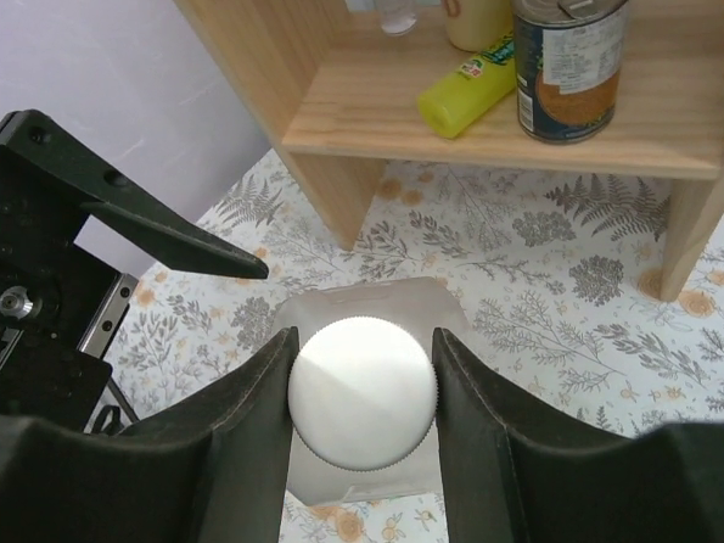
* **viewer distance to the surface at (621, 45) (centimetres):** 31
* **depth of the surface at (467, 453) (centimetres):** 9
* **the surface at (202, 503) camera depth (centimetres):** 6
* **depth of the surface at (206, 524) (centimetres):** 6
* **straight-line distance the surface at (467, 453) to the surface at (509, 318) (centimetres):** 47
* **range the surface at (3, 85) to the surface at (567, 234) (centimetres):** 68
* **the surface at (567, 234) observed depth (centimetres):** 57
